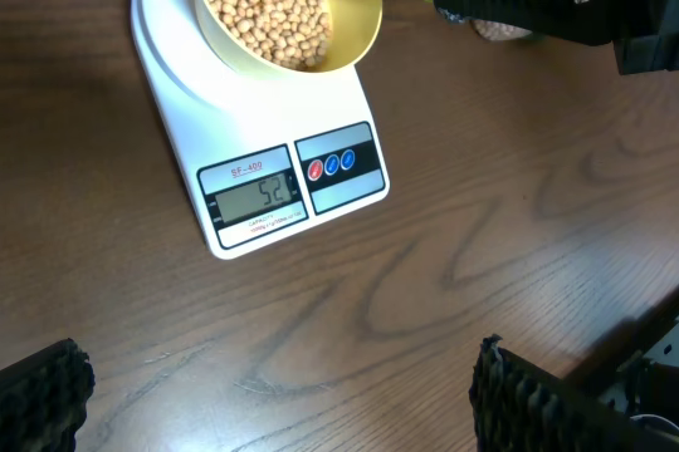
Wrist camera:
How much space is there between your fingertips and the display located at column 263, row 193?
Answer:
The display located at column 263, row 193 lies roughly 192 millimetres from the fingertips.
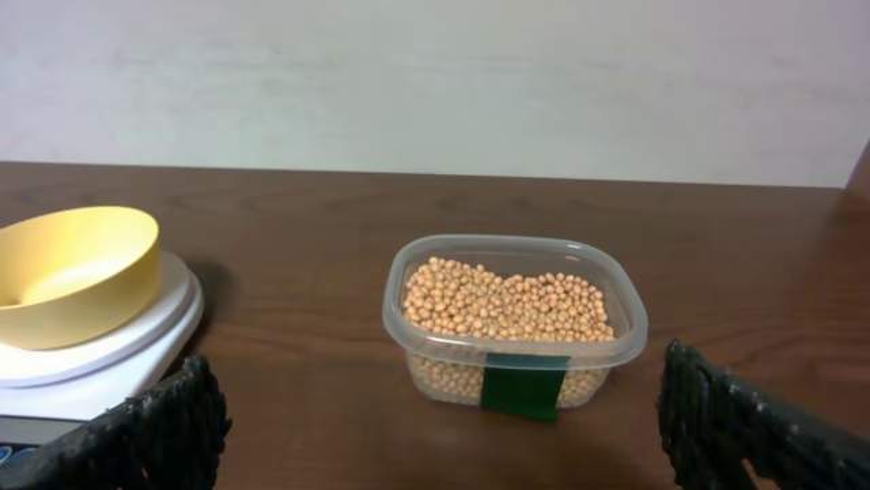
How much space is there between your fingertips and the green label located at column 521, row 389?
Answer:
The green label located at column 521, row 389 lies roughly 193 millimetres from the fingertips.
